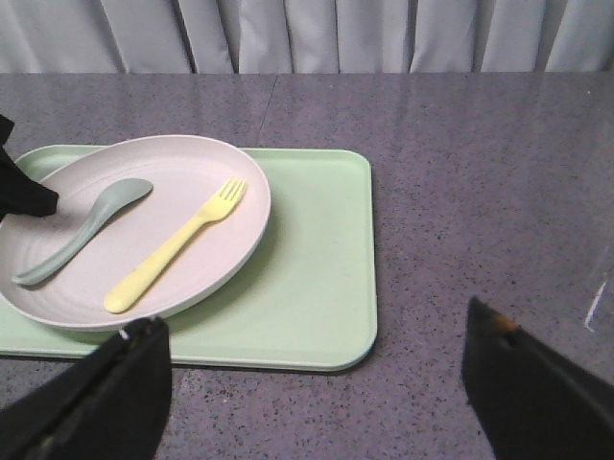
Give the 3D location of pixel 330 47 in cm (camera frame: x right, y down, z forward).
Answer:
(3.9, -24.9, 68.9)

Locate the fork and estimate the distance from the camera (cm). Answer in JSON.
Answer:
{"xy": [172, 247], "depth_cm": 40.2}

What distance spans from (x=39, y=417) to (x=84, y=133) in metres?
0.57

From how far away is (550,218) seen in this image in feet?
1.39

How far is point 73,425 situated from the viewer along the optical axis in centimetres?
7.4

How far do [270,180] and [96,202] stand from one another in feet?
0.54

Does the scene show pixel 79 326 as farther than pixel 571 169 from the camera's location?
No

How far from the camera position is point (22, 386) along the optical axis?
313mm

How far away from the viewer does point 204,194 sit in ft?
1.52

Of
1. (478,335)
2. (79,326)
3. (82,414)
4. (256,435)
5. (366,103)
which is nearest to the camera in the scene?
(82,414)

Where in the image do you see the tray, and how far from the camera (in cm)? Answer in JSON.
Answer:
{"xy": [317, 287], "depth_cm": 36.7}

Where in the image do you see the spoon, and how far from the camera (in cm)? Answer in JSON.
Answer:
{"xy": [82, 230], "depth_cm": 42.2}

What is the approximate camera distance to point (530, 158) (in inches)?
19.77

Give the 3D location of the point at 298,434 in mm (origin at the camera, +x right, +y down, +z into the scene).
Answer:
(-3, 128, 281)

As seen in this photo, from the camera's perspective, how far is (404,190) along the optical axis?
46.7cm

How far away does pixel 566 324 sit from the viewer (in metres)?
0.34

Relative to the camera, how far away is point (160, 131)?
22.85 inches

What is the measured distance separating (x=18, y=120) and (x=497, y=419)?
0.68m

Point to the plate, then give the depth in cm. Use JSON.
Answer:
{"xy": [181, 191], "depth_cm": 46.7}

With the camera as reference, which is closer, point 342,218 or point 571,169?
point 342,218

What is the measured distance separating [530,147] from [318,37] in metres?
0.33
